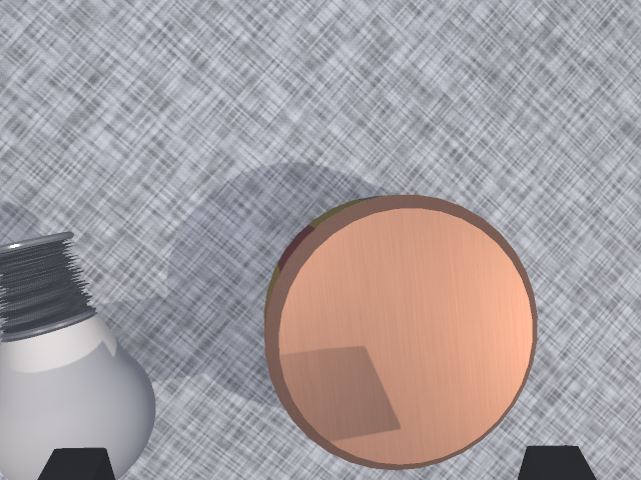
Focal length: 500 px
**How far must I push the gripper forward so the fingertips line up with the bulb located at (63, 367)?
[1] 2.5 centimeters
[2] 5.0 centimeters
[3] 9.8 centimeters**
1

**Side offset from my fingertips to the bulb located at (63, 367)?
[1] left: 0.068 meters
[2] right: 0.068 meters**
1

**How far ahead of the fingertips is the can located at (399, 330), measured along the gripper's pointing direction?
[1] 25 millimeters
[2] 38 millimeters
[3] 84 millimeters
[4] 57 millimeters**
2

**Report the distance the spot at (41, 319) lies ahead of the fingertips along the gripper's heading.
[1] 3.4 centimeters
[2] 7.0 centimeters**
1

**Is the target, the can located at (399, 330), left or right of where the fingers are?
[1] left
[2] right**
2

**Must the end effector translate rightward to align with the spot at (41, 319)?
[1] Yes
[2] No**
2

